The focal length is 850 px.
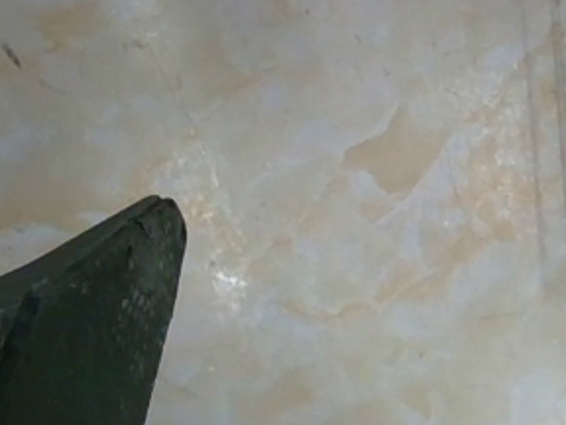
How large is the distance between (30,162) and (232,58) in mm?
72

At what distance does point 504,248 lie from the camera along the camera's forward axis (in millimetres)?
335

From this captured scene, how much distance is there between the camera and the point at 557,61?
31.9 cm

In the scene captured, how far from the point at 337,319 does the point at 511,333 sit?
77 mm

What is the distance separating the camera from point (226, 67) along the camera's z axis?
0.29m

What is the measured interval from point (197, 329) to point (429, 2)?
0.468 feet

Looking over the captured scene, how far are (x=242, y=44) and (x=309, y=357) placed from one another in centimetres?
11.9

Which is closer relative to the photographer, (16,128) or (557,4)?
(16,128)

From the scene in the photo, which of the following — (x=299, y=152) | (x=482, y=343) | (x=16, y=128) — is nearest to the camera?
(x=16, y=128)

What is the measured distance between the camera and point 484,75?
314 mm

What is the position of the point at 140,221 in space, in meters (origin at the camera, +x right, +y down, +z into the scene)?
(-0.021, 0.001, 0.137)

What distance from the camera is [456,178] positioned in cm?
32.2

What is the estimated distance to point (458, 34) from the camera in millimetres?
307

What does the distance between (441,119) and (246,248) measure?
0.09 m

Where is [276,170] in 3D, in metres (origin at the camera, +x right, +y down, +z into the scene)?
(-0.001, -0.015, 0.304)

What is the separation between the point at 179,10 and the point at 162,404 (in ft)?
0.45

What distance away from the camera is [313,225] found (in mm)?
313

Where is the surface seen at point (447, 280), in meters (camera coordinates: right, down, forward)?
(0.065, 0.026, 0.332)

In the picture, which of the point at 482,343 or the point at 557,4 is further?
the point at 482,343

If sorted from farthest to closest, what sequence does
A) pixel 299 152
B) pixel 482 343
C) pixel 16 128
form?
pixel 482 343
pixel 299 152
pixel 16 128

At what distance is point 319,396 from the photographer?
13.08 inches

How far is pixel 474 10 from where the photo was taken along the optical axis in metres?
0.31
